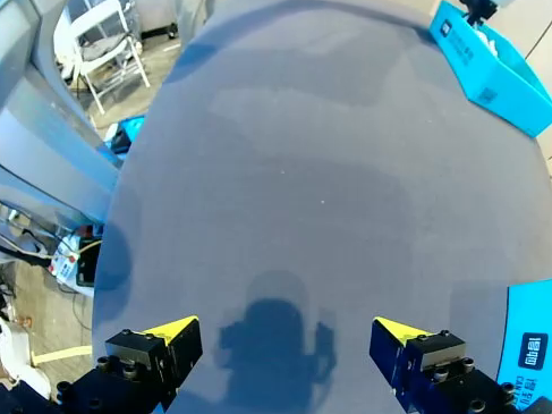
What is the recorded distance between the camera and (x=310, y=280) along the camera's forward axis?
0.848ft

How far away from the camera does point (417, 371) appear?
0.183 ft

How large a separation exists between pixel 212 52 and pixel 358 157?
14.66 inches

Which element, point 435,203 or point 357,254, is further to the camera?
point 435,203

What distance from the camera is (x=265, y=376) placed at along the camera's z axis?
0.220m

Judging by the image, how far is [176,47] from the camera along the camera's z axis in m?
1.689

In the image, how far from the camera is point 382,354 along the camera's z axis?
0.084 meters

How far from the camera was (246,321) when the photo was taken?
0.801 ft

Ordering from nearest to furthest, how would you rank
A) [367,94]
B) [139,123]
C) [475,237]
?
[475,237] → [367,94] → [139,123]

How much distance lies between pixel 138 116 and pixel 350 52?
965 millimetres

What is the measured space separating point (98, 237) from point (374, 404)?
1.023m

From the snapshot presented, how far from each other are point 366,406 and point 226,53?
2.075 feet

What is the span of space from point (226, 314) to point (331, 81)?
0.396 m

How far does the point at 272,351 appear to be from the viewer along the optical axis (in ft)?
0.758

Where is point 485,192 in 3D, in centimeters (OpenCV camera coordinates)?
(35.8, -3.9, 29.3)

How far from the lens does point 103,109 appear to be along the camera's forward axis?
4.809ft

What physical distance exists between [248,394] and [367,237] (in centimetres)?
23.8

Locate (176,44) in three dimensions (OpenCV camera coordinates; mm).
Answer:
(-932, -1539, 1710)

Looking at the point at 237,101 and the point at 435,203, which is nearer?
the point at 435,203

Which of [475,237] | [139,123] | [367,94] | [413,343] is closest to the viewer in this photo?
[413,343]

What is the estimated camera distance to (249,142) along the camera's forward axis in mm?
325

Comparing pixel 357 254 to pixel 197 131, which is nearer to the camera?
pixel 357 254

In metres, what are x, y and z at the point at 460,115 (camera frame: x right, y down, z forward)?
(0.369, -0.202, 0.353)
